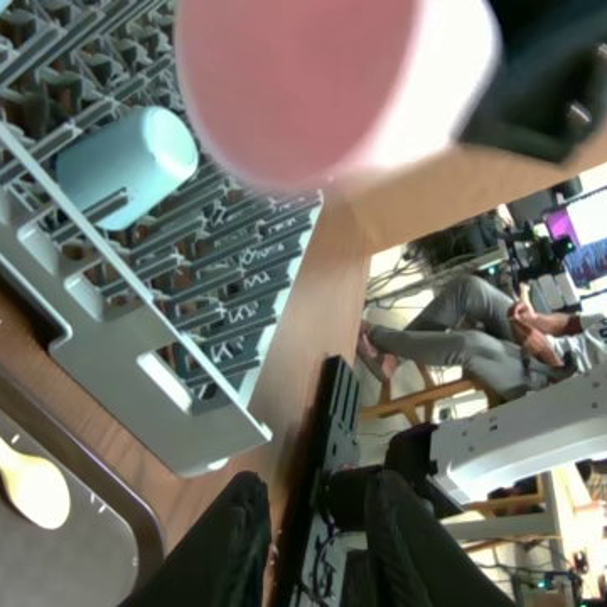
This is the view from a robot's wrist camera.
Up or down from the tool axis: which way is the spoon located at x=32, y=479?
For pointing at the spoon located at x=32, y=479, the required vertical shift in the gripper's own frame is down.

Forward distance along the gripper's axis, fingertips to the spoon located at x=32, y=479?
Along where the gripper points, the separation between its tips and the spoon located at x=32, y=479 is 18.2 centimetres.

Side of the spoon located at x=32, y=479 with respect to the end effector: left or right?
To line up with the spoon located at x=32, y=479, the gripper must shift left.

